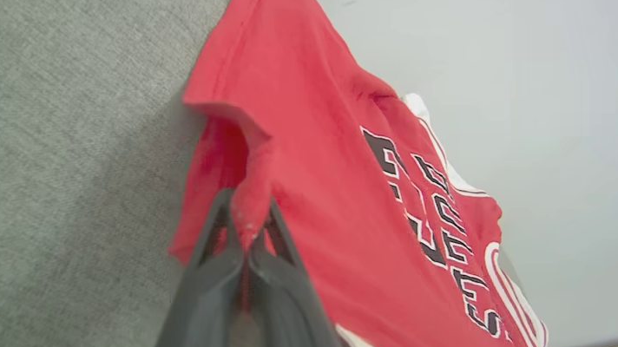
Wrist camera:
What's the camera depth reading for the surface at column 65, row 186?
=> 11.9 cm
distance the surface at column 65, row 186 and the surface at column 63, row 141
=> 1.5 cm
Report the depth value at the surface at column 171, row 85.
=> 17.3 cm
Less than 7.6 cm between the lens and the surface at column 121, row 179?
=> no
